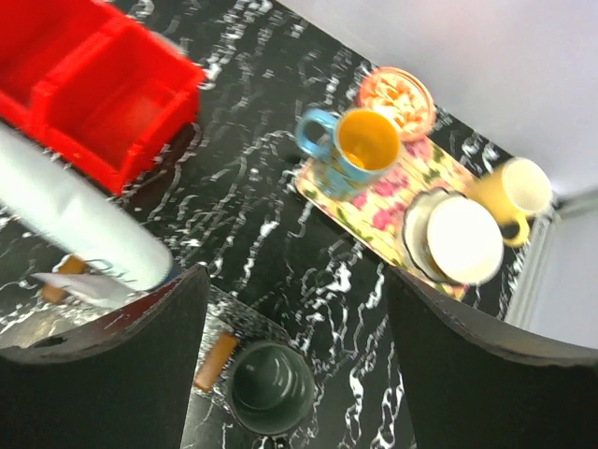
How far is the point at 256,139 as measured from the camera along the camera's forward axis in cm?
53.3

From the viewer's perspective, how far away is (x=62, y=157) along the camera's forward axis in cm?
46.1

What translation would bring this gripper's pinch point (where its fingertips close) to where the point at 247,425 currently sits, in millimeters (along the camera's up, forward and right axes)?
(-174, 208, -53)

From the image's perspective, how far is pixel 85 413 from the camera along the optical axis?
0.211 feet

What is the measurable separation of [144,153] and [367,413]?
428 mm

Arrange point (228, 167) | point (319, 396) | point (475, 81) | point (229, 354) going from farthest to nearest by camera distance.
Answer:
point (475, 81)
point (228, 167)
point (319, 396)
point (229, 354)

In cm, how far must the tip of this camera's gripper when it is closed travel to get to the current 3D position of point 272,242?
35.4

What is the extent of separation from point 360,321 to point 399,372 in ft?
0.288

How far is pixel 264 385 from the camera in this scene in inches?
17.43

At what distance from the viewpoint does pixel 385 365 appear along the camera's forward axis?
0.496m

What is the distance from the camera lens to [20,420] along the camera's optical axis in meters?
0.054

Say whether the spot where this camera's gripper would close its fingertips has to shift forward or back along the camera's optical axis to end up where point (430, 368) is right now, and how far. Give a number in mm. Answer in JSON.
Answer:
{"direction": "back", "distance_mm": 50}

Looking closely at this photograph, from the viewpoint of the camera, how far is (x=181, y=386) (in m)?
0.114

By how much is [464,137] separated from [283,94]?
1.046ft

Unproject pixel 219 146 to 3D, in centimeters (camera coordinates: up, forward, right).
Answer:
(11.6, 51.7, -11.8)

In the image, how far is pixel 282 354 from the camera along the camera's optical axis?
449 millimetres

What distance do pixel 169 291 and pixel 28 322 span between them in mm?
413

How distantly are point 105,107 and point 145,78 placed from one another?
7.0 centimetres

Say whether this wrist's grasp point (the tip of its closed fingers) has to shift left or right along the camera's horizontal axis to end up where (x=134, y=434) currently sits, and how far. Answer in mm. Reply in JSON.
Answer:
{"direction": "left", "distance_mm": 37}

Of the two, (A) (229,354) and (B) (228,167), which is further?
(B) (228,167)

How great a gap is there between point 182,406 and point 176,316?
0.031m

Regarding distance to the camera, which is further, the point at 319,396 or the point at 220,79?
the point at 220,79

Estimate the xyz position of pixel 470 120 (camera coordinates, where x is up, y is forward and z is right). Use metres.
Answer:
(0.185, 0.623, 0.287)

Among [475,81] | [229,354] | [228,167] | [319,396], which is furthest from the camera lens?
[475,81]

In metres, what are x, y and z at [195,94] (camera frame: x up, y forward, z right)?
(0.165, 0.450, -0.132)

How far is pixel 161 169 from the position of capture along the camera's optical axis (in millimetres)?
490

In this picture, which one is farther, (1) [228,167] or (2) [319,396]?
(1) [228,167]
